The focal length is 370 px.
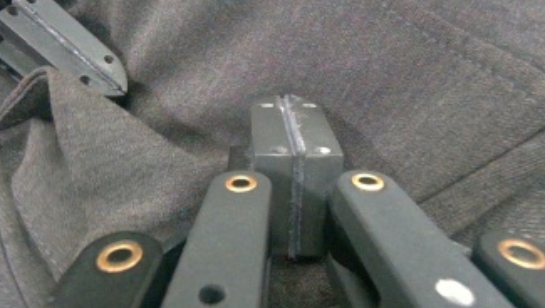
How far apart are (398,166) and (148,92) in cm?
10.7

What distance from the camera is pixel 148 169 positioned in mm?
112

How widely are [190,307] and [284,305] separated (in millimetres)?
56

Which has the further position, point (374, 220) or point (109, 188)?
point (109, 188)

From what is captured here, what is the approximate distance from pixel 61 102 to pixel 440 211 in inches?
4.71

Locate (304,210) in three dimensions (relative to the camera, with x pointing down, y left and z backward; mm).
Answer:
(14, -8, -90)

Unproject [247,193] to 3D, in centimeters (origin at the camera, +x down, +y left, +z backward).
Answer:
(0.8, 0.5, -7.4)

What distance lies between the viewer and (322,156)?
3.34 inches

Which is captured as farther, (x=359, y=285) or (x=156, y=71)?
(x=156, y=71)

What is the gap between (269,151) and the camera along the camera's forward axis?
0.282 feet

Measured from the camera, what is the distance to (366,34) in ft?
0.419

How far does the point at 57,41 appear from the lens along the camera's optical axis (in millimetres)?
149

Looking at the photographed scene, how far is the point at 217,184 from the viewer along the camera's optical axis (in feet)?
0.251

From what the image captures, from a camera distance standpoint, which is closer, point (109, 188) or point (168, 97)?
point (109, 188)

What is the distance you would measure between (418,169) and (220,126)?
6.7 centimetres

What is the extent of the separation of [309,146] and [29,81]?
12.0 centimetres

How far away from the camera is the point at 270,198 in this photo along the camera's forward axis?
73 millimetres

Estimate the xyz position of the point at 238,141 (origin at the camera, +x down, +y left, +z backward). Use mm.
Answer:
(-4, 12, -127)

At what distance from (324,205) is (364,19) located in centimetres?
7.4

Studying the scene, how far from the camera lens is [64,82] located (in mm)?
121

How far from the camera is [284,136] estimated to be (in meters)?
0.093

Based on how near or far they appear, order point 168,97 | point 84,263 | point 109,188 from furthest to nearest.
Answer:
point 168,97 > point 109,188 > point 84,263

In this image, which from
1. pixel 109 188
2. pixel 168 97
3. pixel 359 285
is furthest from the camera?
pixel 168 97
